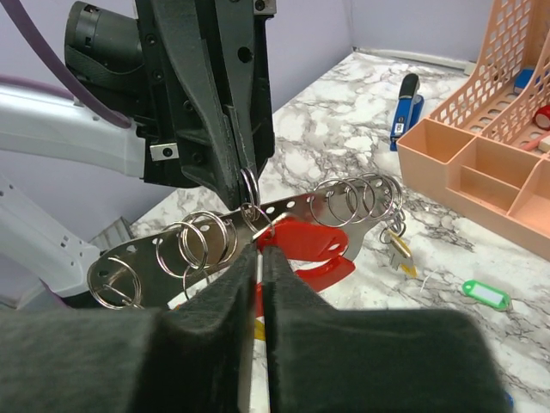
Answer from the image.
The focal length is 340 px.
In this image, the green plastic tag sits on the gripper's right.
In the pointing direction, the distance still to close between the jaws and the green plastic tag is 9.3 centimetres.
